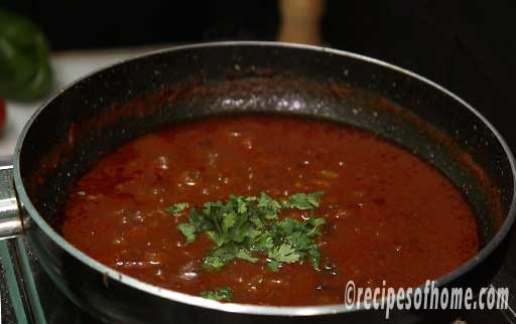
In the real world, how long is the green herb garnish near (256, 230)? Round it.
0.07 metres

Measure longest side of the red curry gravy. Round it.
0.20 metres

